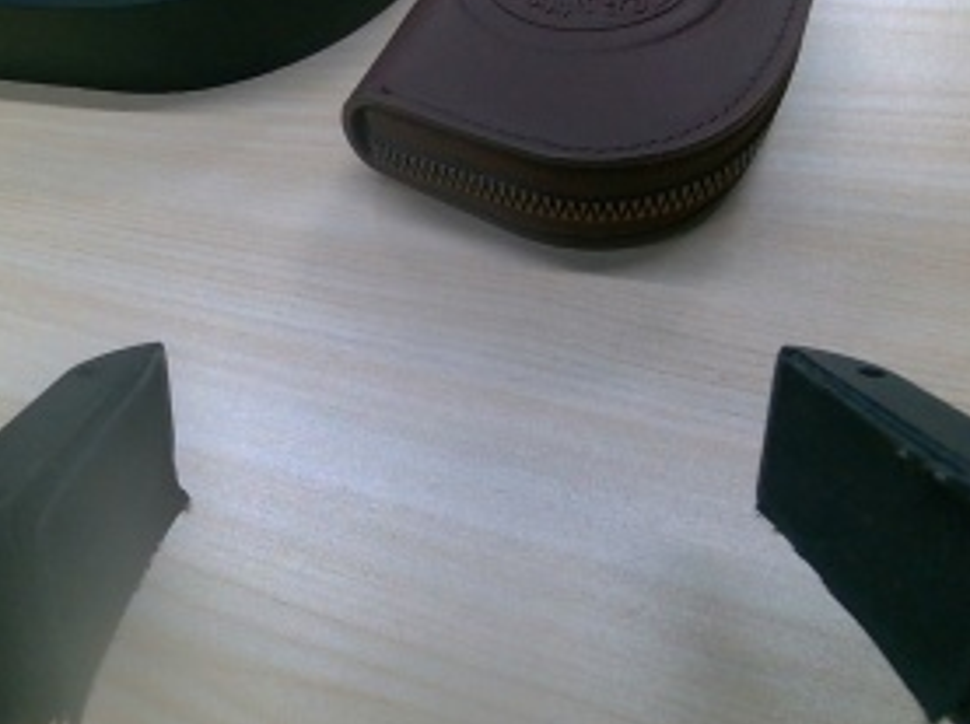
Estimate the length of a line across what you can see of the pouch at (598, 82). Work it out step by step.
Actual size: about 8.6 cm
Edge pixels: (362, 82), (786, 82)
Apparent size = 786 - 362 = 424 px
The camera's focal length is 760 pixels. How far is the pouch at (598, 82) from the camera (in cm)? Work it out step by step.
Depth = focal length * actual size / apparent size = 760 * 8.6 / 424 = 15.4 cm
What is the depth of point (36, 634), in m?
0.07
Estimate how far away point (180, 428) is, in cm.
16.2
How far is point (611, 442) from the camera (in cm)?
14.4
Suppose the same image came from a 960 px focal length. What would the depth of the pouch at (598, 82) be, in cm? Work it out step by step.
Depth = focal length * actual size / apparent size = 960 * 8.6 / 424 = 19.5 cm
